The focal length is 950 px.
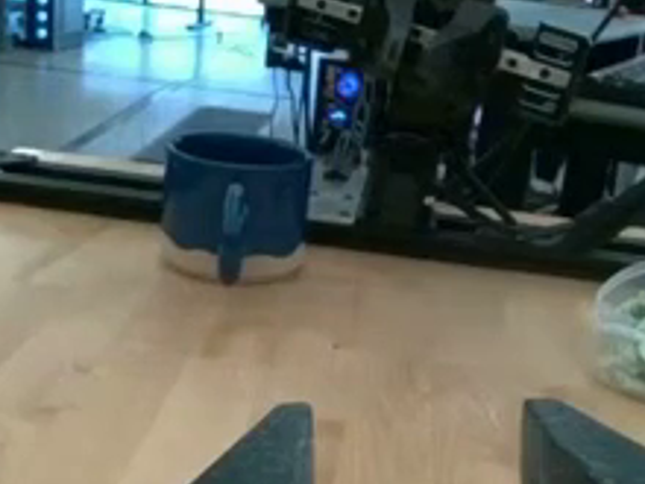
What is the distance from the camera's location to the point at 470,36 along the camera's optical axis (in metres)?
0.554

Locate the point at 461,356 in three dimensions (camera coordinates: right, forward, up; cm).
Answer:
(8.6, 58.6, -7.1)

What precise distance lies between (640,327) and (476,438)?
5.86 inches

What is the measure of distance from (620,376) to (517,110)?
0.173 m

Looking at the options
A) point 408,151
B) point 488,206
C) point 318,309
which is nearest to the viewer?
point 318,309

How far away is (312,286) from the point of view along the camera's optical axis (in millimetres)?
670

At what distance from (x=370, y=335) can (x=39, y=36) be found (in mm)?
4641

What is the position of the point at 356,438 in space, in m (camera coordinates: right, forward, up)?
(0.017, 0.478, -0.099)

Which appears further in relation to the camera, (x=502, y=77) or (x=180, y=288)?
(x=180, y=288)

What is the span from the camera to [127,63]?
16.344 feet

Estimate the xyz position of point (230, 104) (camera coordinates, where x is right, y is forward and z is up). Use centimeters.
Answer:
(-41.2, 427.9, 61.6)

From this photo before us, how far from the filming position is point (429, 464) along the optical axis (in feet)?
1.510

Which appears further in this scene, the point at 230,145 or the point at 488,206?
the point at 488,206

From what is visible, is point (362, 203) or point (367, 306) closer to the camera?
point (367, 306)

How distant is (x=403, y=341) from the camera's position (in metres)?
0.597

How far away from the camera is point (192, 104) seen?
430.2cm

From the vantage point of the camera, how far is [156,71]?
15.786 feet

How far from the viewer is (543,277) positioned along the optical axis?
74.1 cm

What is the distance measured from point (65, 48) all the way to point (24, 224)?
15.456ft

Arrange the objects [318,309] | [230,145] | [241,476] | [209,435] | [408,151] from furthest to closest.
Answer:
[408,151] > [230,145] > [318,309] > [209,435] > [241,476]

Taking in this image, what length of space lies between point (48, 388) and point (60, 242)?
0.230 m

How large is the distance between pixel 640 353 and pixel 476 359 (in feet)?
0.318

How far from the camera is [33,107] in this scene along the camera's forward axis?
4.035 m
